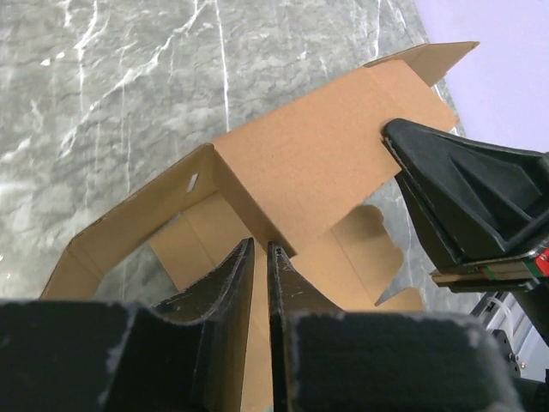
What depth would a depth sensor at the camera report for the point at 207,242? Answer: 9 inches.
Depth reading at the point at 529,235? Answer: 6 inches.
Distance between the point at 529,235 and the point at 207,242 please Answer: 7 inches.
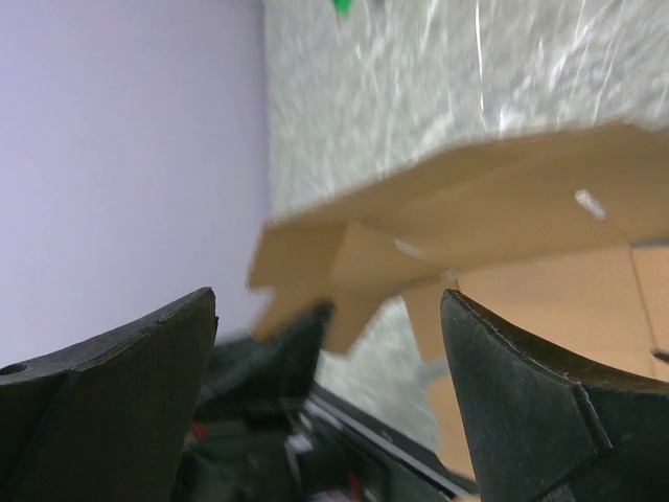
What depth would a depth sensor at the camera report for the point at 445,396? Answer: 12 inches.
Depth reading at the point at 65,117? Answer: 26 inches.
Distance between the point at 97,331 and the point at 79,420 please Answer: 27 inches.
